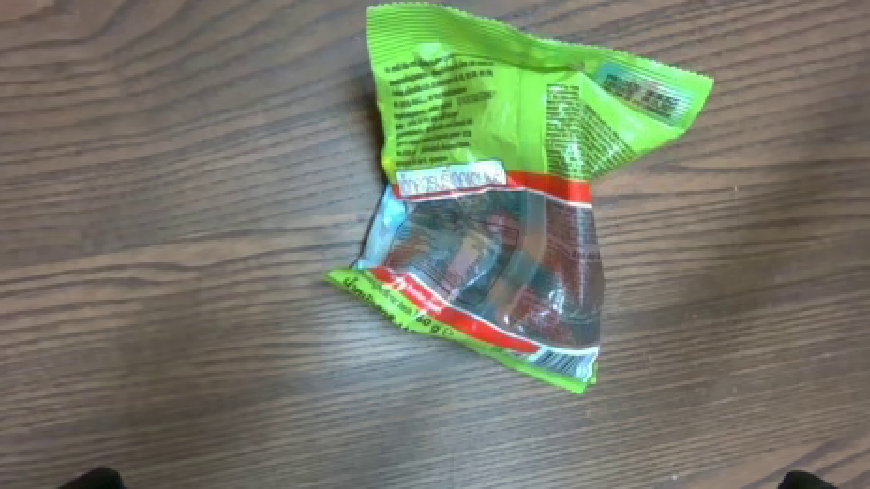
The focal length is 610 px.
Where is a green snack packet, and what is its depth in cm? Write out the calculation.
Location: (520, 111)
Edge pixels: (433, 334), (543, 40)
Size in pixels = √((543 − 433)² + (334 − 40)²) = 314 px
Real size ≈ 12.8 cm
Distance from the camera = focal length × real size / size in pixels = 610 × 12.8 / 314 = 24.9 cm
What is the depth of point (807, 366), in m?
0.33
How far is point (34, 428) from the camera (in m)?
0.26
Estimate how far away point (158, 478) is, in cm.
27.2
